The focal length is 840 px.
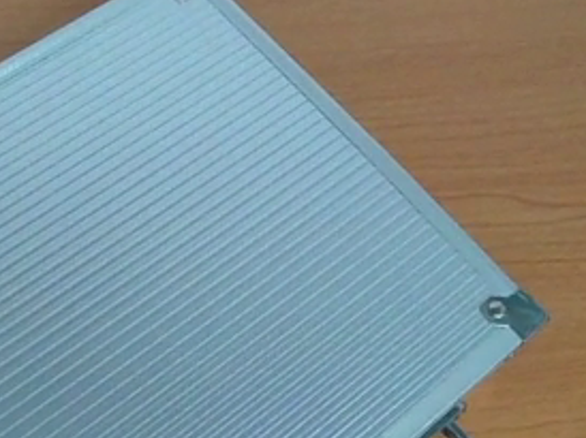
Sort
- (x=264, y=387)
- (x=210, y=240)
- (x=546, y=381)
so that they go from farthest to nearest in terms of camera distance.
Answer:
(x=546, y=381) > (x=210, y=240) > (x=264, y=387)

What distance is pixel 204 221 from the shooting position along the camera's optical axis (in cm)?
28.9

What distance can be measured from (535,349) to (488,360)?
0.307 ft

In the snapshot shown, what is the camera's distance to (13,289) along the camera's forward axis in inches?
10.51

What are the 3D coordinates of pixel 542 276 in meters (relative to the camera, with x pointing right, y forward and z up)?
(0.110, 0.392, -0.027)

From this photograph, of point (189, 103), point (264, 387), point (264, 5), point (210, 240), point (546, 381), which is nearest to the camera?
point (264, 387)

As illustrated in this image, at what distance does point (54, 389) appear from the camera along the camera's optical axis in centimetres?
25.3

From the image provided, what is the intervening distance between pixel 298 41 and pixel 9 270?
20.9 cm

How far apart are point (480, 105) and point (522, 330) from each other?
0.162 metres

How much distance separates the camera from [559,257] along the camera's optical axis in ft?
1.306

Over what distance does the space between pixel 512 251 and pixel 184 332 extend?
0.185 m

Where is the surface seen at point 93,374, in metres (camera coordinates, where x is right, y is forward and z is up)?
(-0.063, 0.257, -0.049)

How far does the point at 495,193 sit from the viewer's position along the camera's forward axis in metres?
0.407

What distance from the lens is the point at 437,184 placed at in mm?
403

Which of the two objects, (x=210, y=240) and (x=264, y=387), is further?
(x=210, y=240)

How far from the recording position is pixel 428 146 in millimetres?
412

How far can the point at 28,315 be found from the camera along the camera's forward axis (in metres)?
0.263

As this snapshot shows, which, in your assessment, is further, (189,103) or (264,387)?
(189,103)

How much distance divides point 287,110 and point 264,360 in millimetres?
99

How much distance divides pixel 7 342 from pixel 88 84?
10.5cm

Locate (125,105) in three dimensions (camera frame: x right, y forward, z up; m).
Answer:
(-0.062, 0.308, 0.042)

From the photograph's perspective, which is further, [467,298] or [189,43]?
[189,43]

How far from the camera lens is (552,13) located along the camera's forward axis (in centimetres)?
46.4
